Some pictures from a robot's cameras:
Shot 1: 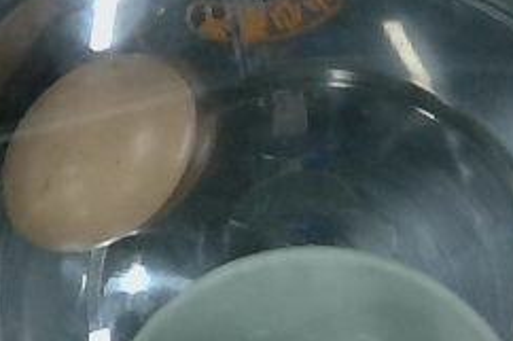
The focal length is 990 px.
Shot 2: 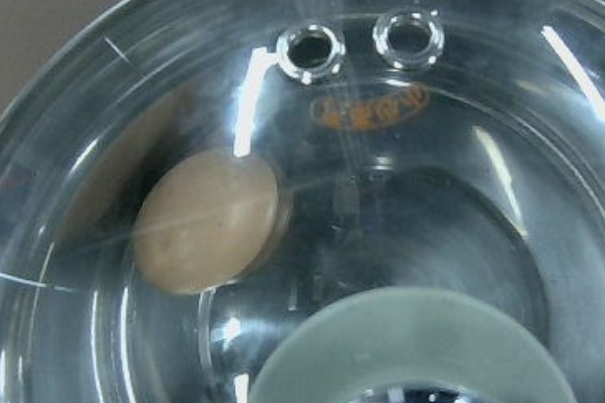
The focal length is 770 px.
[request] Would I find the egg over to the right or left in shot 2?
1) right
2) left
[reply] 2) left
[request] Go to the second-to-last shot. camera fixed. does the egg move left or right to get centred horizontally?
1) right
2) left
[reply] 1) right
